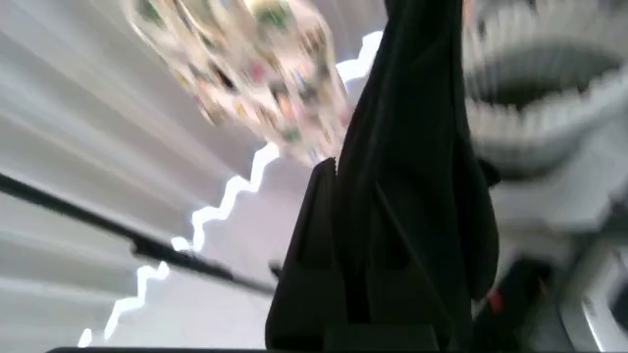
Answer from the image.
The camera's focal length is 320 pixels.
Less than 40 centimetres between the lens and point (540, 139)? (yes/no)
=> No
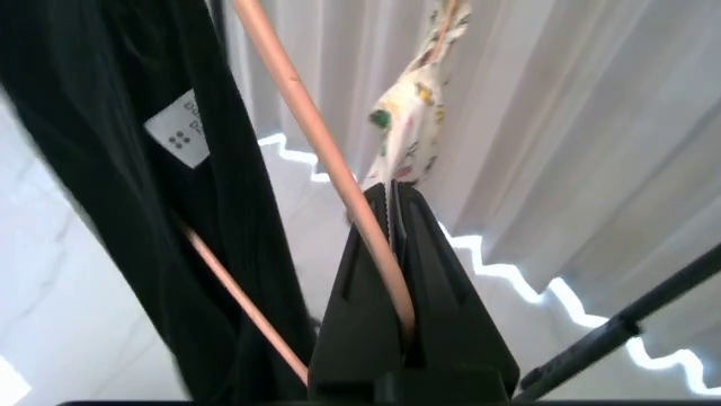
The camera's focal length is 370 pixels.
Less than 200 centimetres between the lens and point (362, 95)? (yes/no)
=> Yes
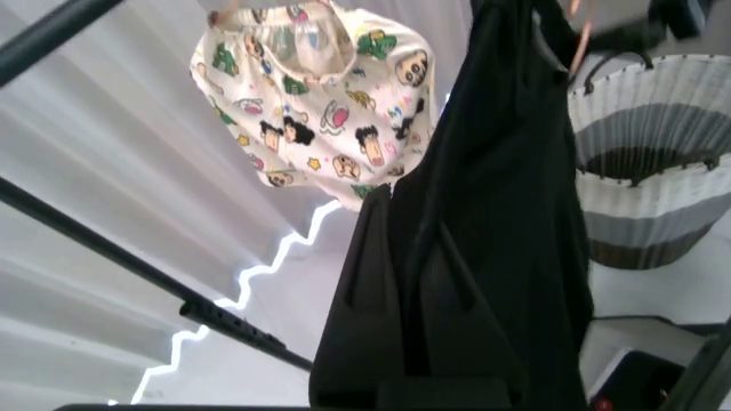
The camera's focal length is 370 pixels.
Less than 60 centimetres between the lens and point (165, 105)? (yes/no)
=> No
